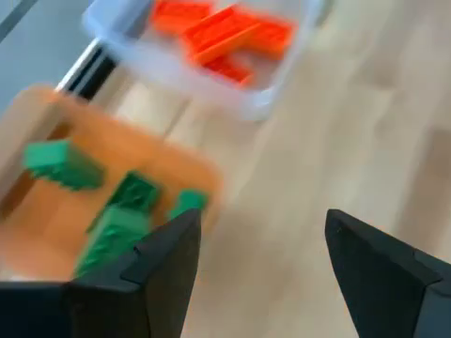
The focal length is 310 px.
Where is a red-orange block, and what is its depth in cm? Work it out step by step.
Pixel: (223, 65)
Endpoints: (213, 60), (250, 79)
Size in pixels = √((250 - 213)² + (79 - 60)²) = 42 px
Actual size ≈ 4.1 cm
Depth = focal length × actual size / size in pixels = 310 × 4.1 / 42 = 30.3 cm
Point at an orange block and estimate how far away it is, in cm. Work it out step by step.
Pixel: (223, 32)
Endpoints: (188, 49), (254, 17)
Size in pixels = √((254 - 188)² + (49 - 17)²) = 73 px
Actual size ≈ 7.1 cm
Depth = focal length × actual size / size in pixels = 310 × 7.1 / 73 = 30.2 cm
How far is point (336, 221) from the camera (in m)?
0.097
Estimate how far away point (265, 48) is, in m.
0.304
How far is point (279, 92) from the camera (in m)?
0.298
